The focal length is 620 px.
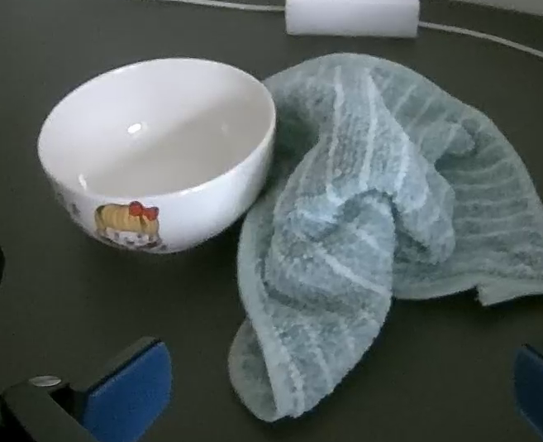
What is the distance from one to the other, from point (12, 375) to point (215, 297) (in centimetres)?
10.2

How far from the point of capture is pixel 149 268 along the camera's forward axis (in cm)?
30.5

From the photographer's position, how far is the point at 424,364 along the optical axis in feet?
0.827

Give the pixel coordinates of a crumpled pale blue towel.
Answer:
(372, 217)

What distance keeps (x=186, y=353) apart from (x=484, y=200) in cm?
18.0

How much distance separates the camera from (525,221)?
308 millimetres

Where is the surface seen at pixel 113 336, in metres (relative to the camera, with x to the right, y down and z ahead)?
(-0.073, 0.052, 0.271)

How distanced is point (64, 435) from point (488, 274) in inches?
9.60

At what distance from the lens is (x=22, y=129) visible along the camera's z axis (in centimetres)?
42.0

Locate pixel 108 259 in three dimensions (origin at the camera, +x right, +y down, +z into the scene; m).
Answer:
(-0.085, 0.020, 0.312)

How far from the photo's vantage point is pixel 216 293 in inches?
11.47

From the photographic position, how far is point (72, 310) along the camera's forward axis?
11.11 inches

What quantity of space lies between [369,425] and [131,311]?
122 millimetres

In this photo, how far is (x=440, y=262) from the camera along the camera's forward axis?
290mm

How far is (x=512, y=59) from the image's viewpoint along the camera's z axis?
48.0 cm
